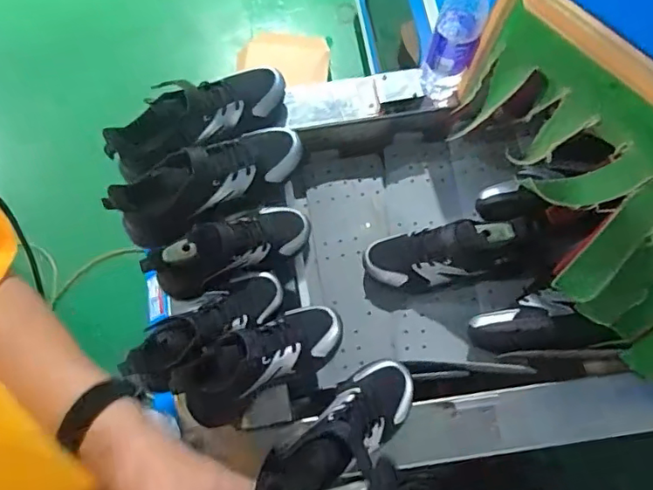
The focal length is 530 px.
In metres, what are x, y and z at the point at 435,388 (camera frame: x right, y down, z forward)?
(0.157, 0.208, 0.781)

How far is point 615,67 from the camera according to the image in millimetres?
623

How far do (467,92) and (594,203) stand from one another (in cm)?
24.6

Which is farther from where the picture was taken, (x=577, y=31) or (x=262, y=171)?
(x=262, y=171)

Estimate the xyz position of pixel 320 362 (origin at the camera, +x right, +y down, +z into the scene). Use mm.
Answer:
(-8, 156, 708)

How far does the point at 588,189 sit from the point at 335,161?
15.47 inches

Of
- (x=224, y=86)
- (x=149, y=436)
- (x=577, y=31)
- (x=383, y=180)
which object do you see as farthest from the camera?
(x=383, y=180)

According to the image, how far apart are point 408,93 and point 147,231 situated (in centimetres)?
46.1

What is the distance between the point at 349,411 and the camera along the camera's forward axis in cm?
65.7

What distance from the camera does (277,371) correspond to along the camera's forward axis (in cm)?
67.9

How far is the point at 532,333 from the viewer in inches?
29.08

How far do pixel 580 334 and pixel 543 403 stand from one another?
10.7cm

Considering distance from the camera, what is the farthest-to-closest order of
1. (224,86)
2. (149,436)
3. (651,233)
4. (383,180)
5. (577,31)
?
(383,180) > (224,86) > (651,233) > (577,31) > (149,436)

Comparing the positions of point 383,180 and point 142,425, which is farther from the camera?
point 383,180

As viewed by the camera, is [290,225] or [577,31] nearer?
[577,31]

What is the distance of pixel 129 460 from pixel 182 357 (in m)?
0.323

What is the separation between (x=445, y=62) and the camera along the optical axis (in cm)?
79.7

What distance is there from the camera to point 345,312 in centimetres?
84.8

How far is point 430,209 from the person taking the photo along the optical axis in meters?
0.887

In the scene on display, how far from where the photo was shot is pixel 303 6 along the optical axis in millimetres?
2078

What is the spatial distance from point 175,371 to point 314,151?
45.0cm

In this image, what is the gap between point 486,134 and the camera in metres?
0.931

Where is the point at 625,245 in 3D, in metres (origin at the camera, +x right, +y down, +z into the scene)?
(0.387, 0.000, 0.713)
